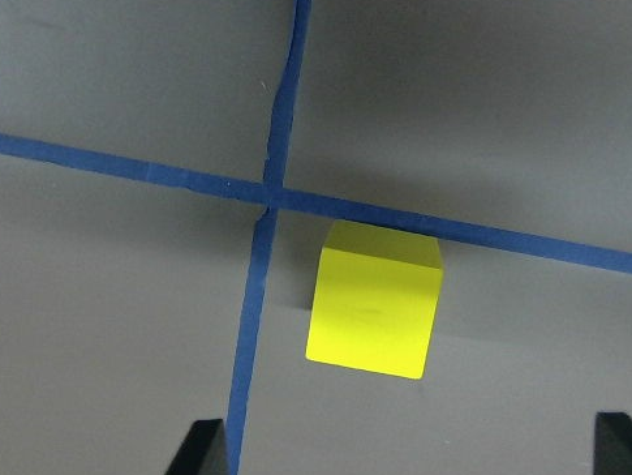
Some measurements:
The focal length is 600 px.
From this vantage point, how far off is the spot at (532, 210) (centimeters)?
27.1 centimeters
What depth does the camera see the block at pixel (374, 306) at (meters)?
0.239 meters
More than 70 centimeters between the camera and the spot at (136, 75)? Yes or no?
No
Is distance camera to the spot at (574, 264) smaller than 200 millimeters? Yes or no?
No
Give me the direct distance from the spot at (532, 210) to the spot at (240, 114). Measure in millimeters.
142 millimeters
